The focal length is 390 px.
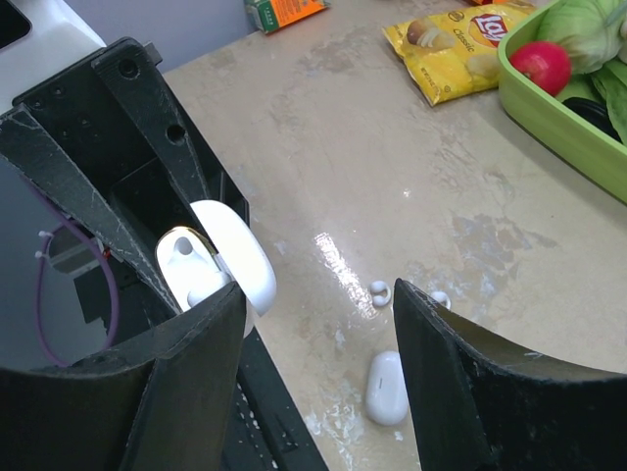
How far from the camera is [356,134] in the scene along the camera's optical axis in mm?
537

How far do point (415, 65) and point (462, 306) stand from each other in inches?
14.00

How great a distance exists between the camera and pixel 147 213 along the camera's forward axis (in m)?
0.210

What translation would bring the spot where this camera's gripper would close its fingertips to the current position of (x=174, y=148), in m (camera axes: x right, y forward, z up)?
(-0.064, 0.023, 0.060)

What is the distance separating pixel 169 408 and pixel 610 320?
45.4 centimetres

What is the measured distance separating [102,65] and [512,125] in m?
0.507

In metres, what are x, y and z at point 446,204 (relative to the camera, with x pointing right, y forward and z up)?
(0.153, 0.470, 0.045)

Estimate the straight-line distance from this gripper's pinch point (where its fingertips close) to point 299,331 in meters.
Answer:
0.279

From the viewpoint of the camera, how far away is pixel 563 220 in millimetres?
444

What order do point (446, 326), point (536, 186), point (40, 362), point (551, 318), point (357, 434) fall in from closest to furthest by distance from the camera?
point (446, 326) < point (357, 434) < point (551, 318) < point (40, 362) < point (536, 186)

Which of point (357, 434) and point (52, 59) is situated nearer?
point (52, 59)

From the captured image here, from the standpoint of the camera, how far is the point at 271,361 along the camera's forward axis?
1.332 feet

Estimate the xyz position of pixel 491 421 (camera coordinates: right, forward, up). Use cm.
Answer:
(2.8, 6.3, -3.0)

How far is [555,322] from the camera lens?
1.288 ft

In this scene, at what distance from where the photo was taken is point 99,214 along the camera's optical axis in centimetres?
16.6

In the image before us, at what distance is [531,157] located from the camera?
1.605 feet

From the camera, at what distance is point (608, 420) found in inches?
1.68

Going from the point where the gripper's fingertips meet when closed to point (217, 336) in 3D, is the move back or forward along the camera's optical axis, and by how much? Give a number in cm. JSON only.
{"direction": "back", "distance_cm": 4.3}

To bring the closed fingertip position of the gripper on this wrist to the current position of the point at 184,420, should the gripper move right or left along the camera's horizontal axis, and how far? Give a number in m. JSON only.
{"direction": "left", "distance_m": 0.028}

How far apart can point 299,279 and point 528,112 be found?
34.9 cm

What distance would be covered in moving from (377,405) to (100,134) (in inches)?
12.13

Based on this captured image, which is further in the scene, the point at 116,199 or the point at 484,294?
the point at 484,294

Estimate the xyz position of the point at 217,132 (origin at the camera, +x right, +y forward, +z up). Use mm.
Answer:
(-154, 568, 160)

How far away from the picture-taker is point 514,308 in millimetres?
403

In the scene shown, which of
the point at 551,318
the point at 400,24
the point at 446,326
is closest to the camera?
the point at 446,326

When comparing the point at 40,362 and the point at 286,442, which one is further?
the point at 40,362
